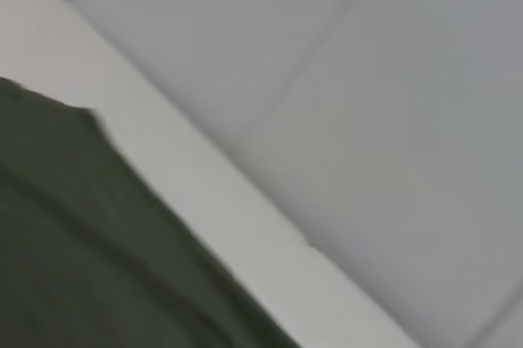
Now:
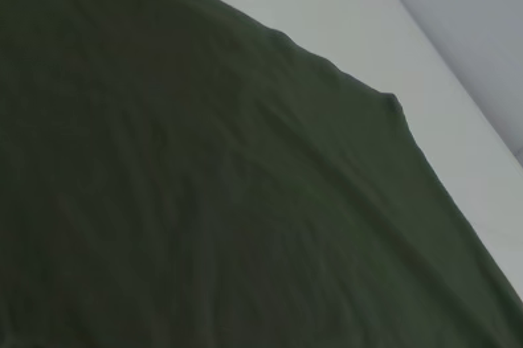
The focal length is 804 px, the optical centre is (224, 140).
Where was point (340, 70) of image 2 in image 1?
[26, 89]
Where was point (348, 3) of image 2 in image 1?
[38, 31]
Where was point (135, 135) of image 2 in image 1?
out of view
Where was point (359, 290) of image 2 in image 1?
[57, 289]
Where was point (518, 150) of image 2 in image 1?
[228, 150]
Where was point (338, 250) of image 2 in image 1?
[31, 255]
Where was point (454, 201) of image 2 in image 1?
[164, 199]
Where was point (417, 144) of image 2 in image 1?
[122, 153]
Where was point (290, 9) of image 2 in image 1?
out of view
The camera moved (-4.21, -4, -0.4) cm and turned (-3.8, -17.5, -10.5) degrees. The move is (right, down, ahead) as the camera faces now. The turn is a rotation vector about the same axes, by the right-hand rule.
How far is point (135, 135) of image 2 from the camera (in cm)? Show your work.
Same point in image 1: out of view, so can't triangulate
Estimated depth ≈ 41.9 cm
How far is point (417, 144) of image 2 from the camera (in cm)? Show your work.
Same point in image 1: (122, 153)
Lens distortion: small
Without the rotation = (122, 153) rotated by (3.8, 17.5, 10.5) degrees = (373, 103)
Parallax in x = 373 - 417 = -44 px
Pixels from centre = 373 - 224 = 149 px
Depth = (focal length · move right - pixels from centre · move ahead) / parallax = (804 · (-4.21) - 149 · (-0.4)) / (-44) = (-3384.84 - (-59.6)) / (-44) = -3325.24 / (-44) = 75.6 cm
